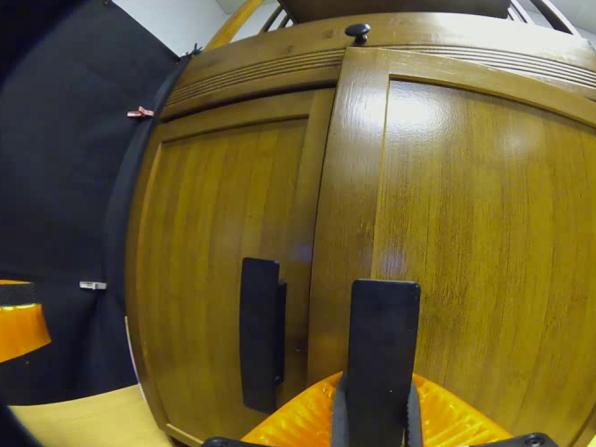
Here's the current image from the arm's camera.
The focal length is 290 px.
<question>Estimate depth: pixel column 595, row 165.
A) 17.4 cm
B) 12.4 cm
C) 8.8 cm</question>
<answer>B)</answer>
<question>What depth does the camera see pixel column 449, row 347 at?
A) 32.6 cm
B) 49.3 cm
C) 21.5 cm
D) 14.2 cm</question>
<answer>D)</answer>
<question>What's the camera depth reading for pixel column 163, row 306?
A) 18.6 cm
B) 29.0 cm
C) 45.2 cm</question>
<answer>B)</answer>
<question>How far does the camera sit from pixel column 472, row 443?
A) 2.9 cm
B) 5.0 cm
C) 8.4 cm</question>
<answer>B)</answer>
<question>Work out how far pixel column 194, row 293 is from the camera's viewpoint.
A) 49.1 cm
B) 27.2 cm</question>
<answer>B)</answer>
<question>I want to know how far pixel column 570, row 83 is from the camera.
A) 9.5 cm
B) 3.9 cm
C) 14.7 cm
D) 6.1 cm</question>
<answer>C)</answer>
